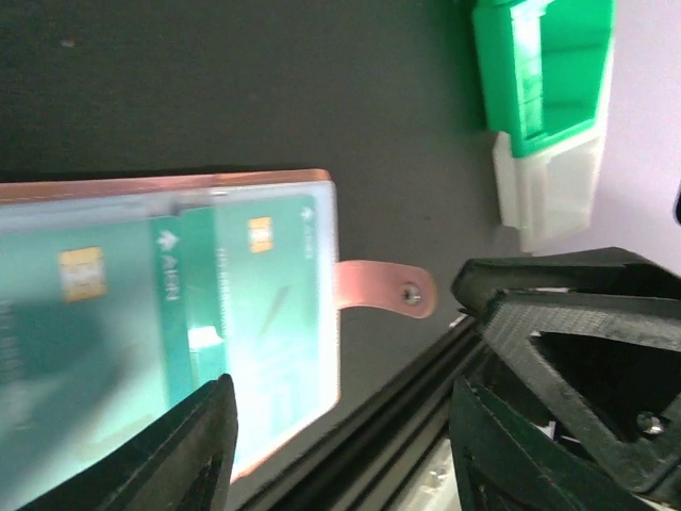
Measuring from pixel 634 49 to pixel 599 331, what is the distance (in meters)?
0.623

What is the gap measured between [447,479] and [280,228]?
1.046 ft

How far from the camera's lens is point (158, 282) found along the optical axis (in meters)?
0.103

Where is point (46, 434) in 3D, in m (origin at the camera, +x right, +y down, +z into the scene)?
(-0.061, 0.036, 0.085)

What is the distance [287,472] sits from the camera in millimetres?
204

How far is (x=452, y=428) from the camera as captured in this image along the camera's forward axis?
9.8 cm

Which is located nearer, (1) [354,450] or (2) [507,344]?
(2) [507,344]

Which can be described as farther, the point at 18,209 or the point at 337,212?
the point at 337,212

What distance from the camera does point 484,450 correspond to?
0.076 m

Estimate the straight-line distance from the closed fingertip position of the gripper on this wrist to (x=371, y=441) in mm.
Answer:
180

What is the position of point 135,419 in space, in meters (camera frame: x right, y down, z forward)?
(-0.051, 0.040, 0.102)

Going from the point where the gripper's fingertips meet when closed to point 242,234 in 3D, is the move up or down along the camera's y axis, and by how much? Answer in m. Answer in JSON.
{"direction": "up", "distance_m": 0.040}

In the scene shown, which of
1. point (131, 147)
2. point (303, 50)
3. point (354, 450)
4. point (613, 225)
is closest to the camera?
point (131, 147)

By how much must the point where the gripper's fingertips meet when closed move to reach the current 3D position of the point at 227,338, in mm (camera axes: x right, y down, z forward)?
(-35, -9, 29)

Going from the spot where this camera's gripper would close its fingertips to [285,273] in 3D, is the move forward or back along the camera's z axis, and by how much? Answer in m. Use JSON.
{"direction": "forward", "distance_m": 0.048}

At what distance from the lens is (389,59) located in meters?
0.206

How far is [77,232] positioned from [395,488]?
260mm

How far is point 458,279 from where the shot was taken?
0.503ft

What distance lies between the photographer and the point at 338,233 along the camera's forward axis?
18.6cm

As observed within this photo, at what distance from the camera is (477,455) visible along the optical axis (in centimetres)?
8.0

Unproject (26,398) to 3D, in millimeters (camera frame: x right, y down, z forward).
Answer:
(-62, 28, 81)

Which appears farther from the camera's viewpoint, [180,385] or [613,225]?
[613,225]

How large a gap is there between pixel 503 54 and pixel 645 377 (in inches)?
8.94

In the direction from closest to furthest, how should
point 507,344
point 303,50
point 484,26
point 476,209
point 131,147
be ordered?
1. point 131,147
2. point 507,344
3. point 303,50
4. point 484,26
5. point 476,209

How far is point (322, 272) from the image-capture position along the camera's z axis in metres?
0.158

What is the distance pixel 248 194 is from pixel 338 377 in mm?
109

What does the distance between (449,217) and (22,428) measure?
0.880 feet
